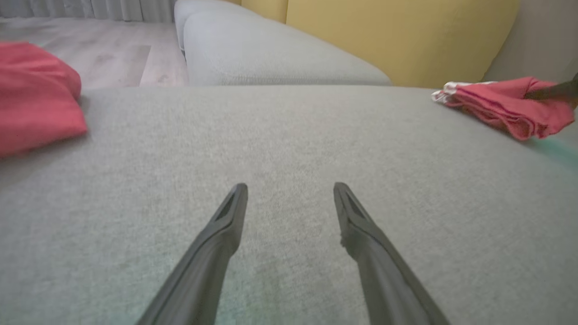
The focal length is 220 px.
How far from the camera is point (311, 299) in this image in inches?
4.05

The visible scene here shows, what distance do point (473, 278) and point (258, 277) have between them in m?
0.125

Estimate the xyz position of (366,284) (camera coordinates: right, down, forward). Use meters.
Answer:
(0.026, 0.037, 0.073)

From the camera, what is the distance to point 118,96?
9.15 inches

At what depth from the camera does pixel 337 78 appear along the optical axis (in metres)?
0.572

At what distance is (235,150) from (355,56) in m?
0.778

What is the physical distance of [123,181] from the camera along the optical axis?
0.136 meters

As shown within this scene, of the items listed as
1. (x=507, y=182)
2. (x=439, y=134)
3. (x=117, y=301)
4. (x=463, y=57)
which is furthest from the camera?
(x=463, y=57)

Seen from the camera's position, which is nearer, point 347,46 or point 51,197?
point 51,197

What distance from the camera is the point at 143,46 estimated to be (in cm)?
174.4

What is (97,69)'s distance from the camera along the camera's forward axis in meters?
1.249

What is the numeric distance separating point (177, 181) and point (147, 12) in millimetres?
3639

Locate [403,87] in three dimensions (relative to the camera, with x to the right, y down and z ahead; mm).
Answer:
(224, -169, 432)

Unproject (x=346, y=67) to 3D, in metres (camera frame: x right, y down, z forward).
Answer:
(0.159, -0.297, 0.613)

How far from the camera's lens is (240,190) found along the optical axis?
0.326 ft

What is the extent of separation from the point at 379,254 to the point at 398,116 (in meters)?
0.253

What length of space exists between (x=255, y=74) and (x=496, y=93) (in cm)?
43.9

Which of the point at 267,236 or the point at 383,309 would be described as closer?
the point at 383,309

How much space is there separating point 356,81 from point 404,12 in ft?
1.014

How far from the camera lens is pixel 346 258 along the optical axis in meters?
0.120

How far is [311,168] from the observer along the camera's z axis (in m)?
0.171

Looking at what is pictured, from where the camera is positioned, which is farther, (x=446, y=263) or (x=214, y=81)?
(x=214, y=81)

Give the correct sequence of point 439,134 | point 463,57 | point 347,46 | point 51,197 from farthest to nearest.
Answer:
point 347,46 → point 463,57 → point 439,134 → point 51,197
